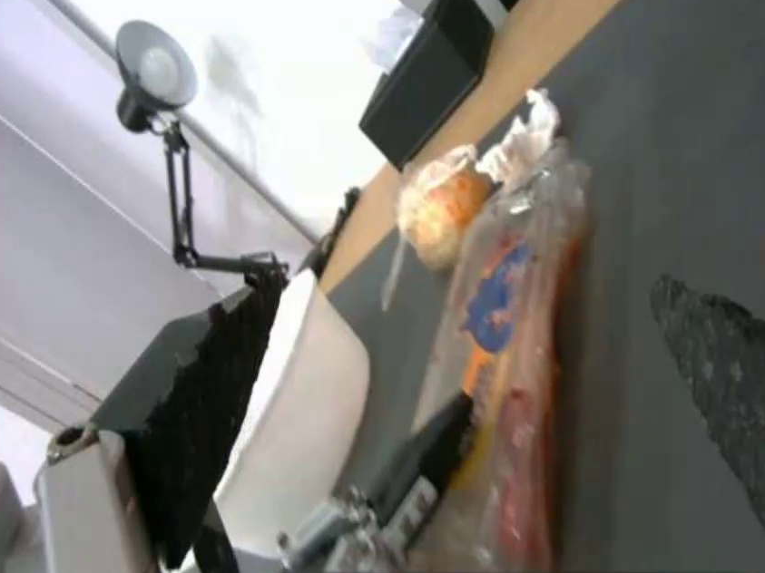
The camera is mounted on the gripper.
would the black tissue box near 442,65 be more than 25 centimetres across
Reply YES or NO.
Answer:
NO.
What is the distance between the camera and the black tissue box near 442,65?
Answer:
63.4 centimetres.
